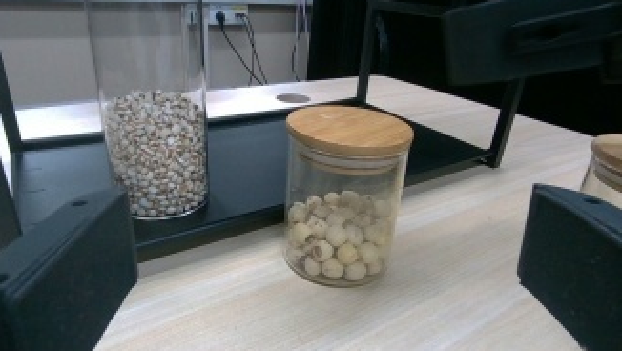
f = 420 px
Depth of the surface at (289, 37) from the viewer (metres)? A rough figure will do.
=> 2.23 metres
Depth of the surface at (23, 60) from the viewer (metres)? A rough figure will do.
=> 1.56 metres
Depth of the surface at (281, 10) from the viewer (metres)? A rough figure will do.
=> 2.15 metres
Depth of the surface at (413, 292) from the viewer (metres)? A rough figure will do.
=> 0.25 metres
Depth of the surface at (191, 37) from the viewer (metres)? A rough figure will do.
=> 0.25 metres
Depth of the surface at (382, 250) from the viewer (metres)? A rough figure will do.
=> 0.24 metres
